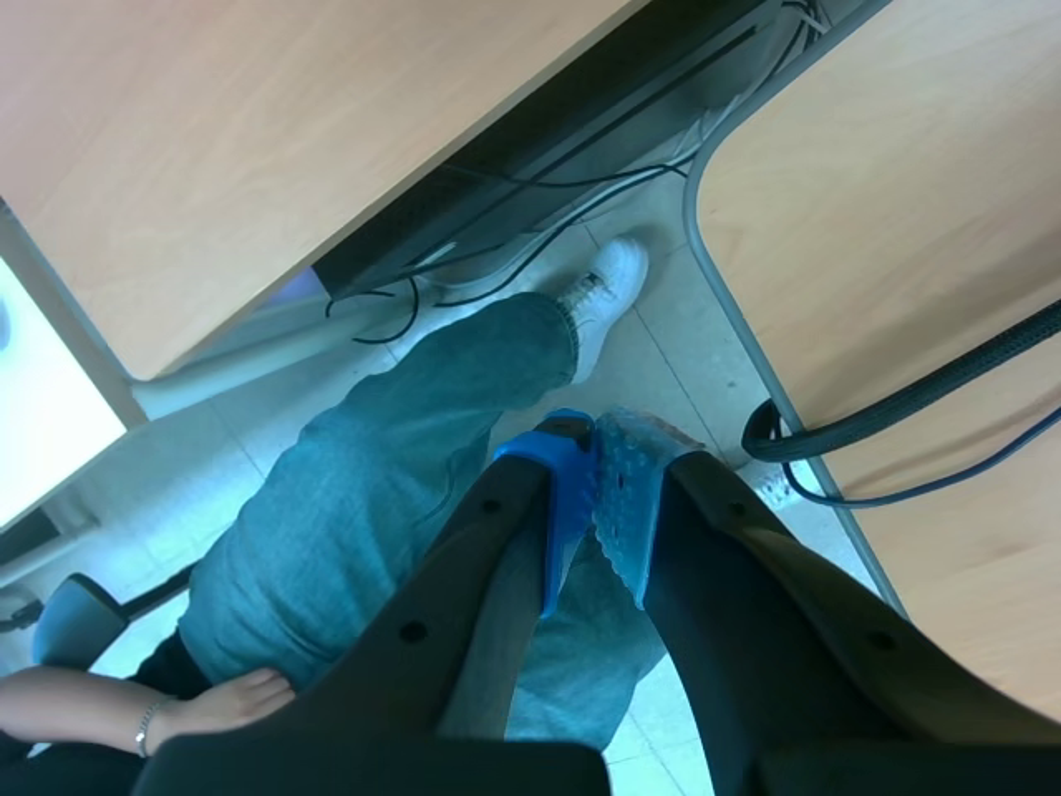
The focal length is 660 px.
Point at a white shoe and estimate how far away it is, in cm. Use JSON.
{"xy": [610, 281], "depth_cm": 106.0}
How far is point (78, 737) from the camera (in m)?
0.70
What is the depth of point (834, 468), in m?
0.39
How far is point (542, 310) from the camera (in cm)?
101.7
